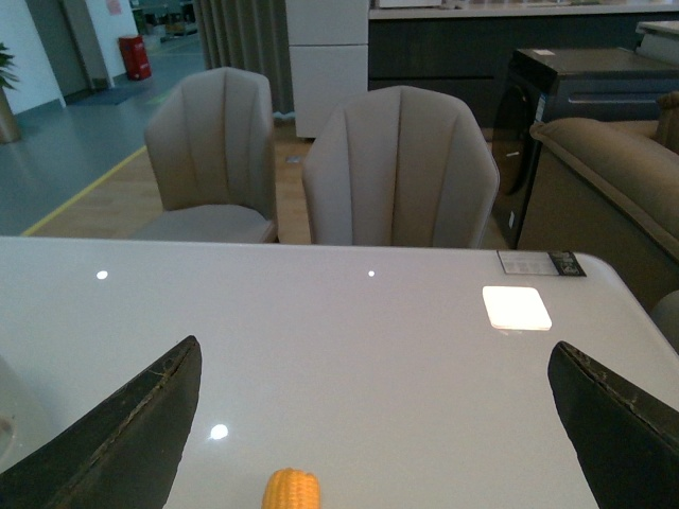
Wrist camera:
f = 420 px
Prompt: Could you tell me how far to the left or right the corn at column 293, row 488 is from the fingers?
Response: It comes to 4.9cm to the left.

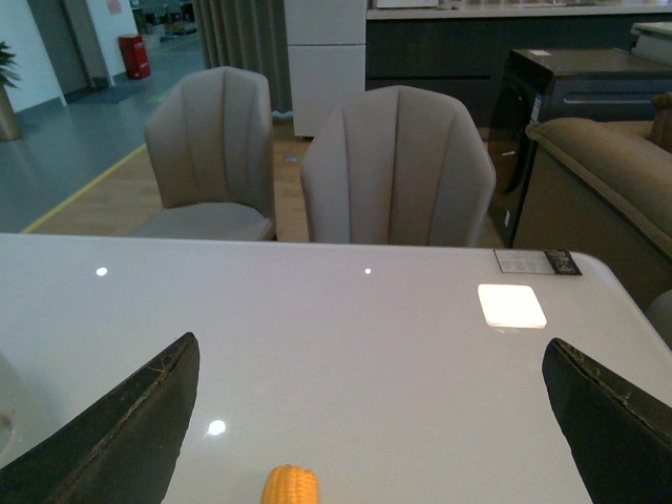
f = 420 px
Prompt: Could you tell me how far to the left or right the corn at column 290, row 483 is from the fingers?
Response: It comes to 4.9cm to the left.

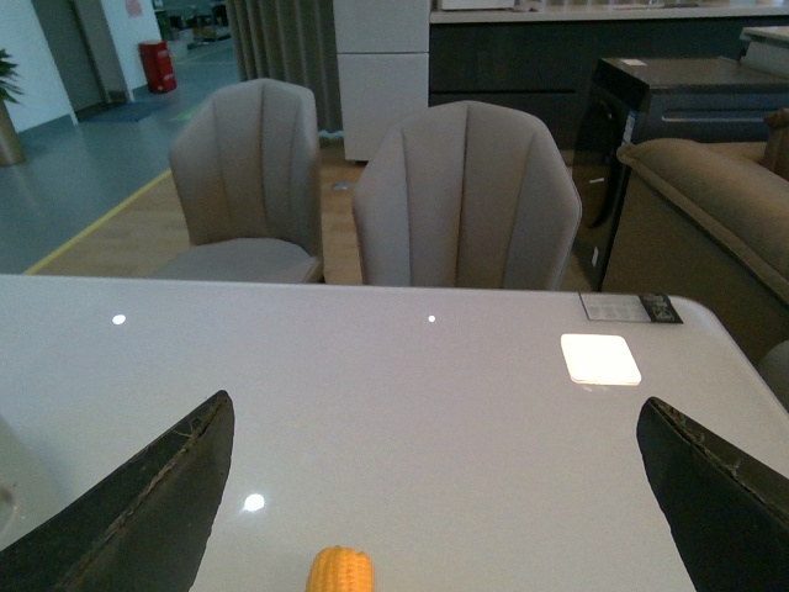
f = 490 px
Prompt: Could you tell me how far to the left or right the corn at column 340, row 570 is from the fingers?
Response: It comes to 4.9cm to the left.

